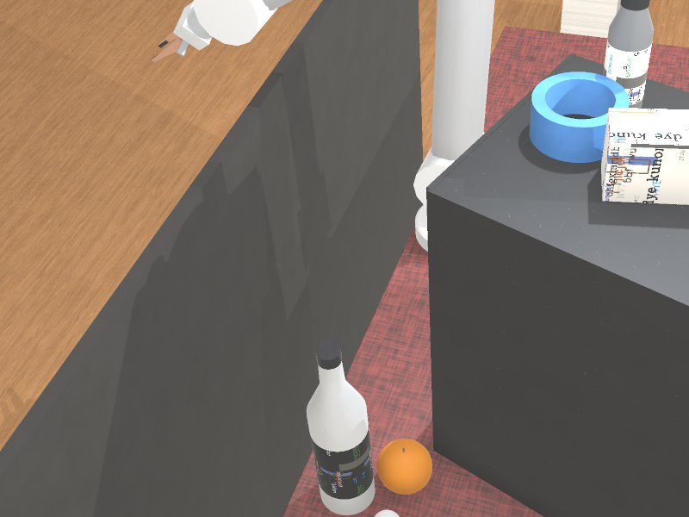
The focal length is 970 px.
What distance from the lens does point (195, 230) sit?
4.514 feet

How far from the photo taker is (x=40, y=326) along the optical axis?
267.7cm

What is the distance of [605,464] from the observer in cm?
113.7

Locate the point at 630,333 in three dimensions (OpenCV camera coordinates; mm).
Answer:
(287, 75, 976)

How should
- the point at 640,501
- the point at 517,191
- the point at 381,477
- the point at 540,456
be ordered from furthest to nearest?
the point at 381,477 → the point at 540,456 → the point at 640,501 → the point at 517,191

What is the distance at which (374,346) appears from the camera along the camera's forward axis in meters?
1.535

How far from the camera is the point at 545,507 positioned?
1282mm

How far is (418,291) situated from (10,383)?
1384 mm

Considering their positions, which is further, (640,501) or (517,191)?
(640,501)

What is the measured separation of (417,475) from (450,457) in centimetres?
8.7

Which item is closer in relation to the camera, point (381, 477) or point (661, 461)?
point (661, 461)

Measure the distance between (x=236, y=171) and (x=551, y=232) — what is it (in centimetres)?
61.9

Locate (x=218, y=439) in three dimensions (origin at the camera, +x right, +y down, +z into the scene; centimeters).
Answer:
(-20.8, 29.8, 159.9)

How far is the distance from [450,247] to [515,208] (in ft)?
0.318

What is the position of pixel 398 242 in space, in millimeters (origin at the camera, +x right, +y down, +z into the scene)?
(137, -40, 2466)

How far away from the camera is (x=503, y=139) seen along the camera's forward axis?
1103 millimetres

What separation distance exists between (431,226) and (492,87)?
3.306 ft

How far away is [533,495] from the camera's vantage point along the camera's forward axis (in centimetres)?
128.2

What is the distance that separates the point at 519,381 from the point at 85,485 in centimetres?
55.6

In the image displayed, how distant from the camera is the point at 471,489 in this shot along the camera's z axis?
1.336 metres

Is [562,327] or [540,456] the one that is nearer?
[562,327]

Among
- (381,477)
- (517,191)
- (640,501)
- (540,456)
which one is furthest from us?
(381,477)

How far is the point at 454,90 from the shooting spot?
1.450 metres
